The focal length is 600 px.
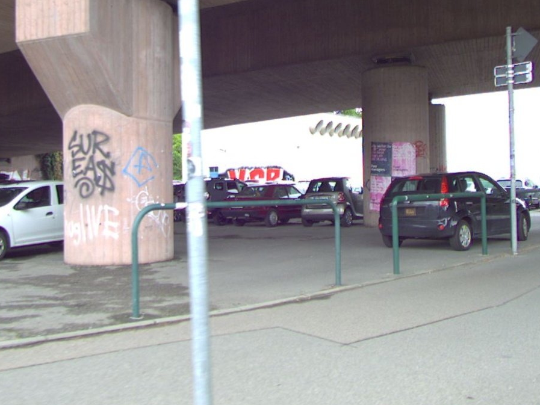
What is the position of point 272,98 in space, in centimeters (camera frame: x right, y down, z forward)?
(8, -416, 2493)

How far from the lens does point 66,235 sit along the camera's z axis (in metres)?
10.2

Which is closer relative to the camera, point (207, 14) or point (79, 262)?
point (207, 14)

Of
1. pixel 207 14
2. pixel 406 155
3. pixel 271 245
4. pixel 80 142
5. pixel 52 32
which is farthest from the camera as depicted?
pixel 406 155

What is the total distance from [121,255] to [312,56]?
11082mm

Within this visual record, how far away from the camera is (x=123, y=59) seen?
9.56 meters

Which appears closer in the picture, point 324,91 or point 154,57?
point 154,57

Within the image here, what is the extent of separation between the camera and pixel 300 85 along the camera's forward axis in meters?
22.6

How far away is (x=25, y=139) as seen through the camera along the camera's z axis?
110 ft

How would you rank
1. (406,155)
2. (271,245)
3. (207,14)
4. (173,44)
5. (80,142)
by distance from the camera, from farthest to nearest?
1. (406,155)
2. (271,245)
3. (173,44)
4. (80,142)
5. (207,14)

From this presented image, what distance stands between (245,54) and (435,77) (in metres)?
7.46

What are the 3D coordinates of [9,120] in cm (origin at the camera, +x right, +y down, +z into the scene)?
(-1213, -366, 2655)

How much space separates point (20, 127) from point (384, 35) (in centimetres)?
1905

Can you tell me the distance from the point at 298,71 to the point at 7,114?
13.3 meters

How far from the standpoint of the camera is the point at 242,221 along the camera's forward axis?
20887mm

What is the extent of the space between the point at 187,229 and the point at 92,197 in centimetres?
897

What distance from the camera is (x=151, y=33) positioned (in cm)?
1002

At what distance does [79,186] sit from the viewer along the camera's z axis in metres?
9.92

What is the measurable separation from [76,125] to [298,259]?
4.36 m

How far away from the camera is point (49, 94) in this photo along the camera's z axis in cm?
988

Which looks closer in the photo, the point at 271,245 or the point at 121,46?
the point at 121,46

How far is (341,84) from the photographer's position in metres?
23.0

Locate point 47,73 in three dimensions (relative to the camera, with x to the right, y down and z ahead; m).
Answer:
(-3.70, -2.07, 9.52)
